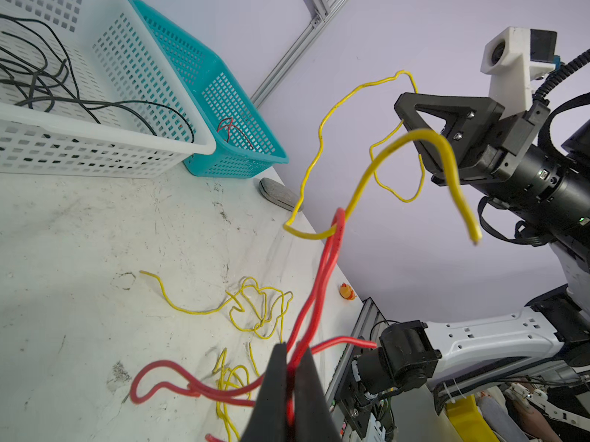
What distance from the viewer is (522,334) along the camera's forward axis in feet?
1.340

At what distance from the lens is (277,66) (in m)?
0.817

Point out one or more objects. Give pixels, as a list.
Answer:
- red cable (332, 260)

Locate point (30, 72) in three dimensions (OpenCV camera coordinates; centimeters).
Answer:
(-32.4, -17.0, 29.8)

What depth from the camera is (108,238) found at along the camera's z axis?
0.278m

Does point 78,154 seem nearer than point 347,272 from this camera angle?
Yes

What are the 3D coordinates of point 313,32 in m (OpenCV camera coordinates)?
(0.058, -0.543, 0.761)

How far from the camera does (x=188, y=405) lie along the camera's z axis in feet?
0.804

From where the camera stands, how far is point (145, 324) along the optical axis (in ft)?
0.843

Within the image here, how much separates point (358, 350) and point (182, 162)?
50.2 centimetres

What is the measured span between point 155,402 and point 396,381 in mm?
363

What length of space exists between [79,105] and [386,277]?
0.788 m

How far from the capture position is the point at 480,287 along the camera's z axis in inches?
26.76

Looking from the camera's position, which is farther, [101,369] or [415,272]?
[415,272]

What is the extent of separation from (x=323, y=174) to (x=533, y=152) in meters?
0.608

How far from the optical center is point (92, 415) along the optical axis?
0.192 metres

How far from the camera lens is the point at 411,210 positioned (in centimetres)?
72.4
